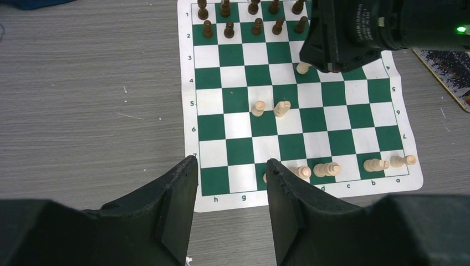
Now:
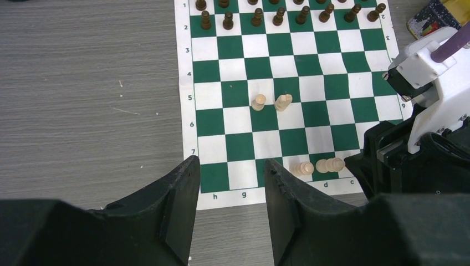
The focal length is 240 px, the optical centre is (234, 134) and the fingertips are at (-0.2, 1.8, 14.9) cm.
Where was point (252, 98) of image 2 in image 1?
[252, 104]
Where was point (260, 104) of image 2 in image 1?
[259, 110]
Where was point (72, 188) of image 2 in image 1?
[77, 190]
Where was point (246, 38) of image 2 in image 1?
[246, 46]
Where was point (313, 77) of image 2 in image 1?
[311, 84]
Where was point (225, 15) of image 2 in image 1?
[226, 24]
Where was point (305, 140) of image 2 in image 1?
[303, 145]
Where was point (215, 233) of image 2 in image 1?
[215, 235]
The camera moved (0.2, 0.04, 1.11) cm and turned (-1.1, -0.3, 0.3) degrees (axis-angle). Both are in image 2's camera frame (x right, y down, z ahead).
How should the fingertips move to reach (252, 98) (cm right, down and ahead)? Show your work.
Same point in image 1: (252, 104)
Lens distortion: small
With the camera's turn undone = (252, 104) rotated by (1.1, 0.3, -0.3) degrees = (253, 99)
Parallax in x = 253 - 252 = 1 px, too small to triangulate
Depth ≈ 33.4 cm
Right of the camera = (x - centre x) * depth / focal length = (252 - 234) * 33.4 / 240 = 2.5 cm
Down from the camera = (y - centre y) * depth / focal length = (98 - 134) * 33.4 / 240 = -5.0 cm
From the fingertips = (right, down, depth) - fingertips = (2.5, -5.0, 33.4) - (-0.2, 1.8, 14.9) = (2.7, -6.8, 18.5) cm
Between the fingers? no
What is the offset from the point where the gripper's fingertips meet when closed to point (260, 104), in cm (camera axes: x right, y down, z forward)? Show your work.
Same point in image 1: (259, 110)
Lens distortion: small
With the camera's turn undone = (259, 110) rotated by (1.1, 0.3, -0.3) degrees = (260, 105)
Parallax in y = 105 - 104 = 1 px, too small to triangulate
Depth ≈ 30.7 cm
Right of the camera = (x - centre x) * depth / focal length = (260 - 234) * 30.7 / 240 = 3.3 cm
Down from the camera = (y - centre y) * depth / focal length = (104 - 134) * 30.7 / 240 = -3.8 cm
From the fingertips = (right, down, depth) - fingertips = (3.3, -3.8, 30.7) - (-0.2, 1.8, 14.9) = (3.5, -5.6, 15.8) cm
Between the fingers? no
